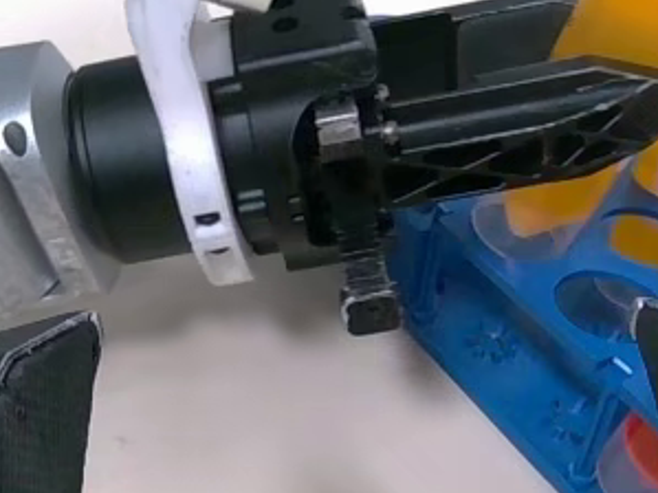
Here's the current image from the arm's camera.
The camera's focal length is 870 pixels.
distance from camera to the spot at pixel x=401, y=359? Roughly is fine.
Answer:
0.25 metres.
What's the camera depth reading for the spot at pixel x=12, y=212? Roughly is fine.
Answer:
0.18 metres.
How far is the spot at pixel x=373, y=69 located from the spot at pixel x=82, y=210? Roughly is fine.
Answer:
0.07 metres.
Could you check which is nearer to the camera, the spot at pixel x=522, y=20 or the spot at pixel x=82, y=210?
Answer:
The spot at pixel x=82, y=210.
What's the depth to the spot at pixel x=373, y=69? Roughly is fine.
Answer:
0.18 metres.
